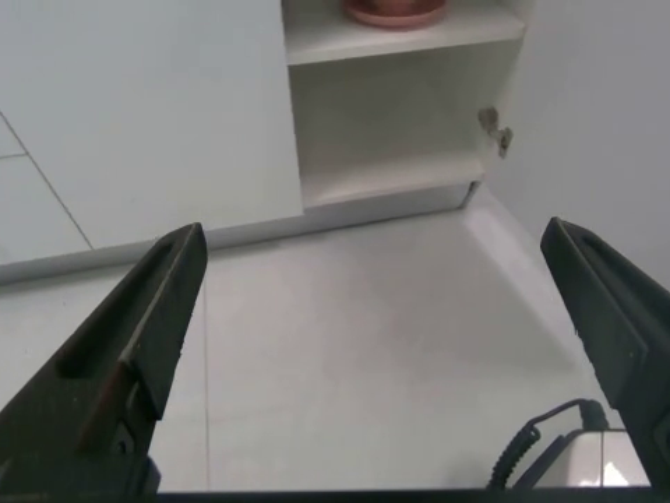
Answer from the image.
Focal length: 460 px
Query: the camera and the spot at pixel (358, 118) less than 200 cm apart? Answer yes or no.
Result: Yes.
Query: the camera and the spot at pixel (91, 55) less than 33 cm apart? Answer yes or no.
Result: No.
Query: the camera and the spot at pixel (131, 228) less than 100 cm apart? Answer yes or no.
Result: Yes.
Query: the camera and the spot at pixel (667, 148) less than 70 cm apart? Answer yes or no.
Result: Yes.
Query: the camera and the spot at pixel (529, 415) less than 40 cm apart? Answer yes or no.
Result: No.
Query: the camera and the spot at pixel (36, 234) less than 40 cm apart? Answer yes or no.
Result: No.
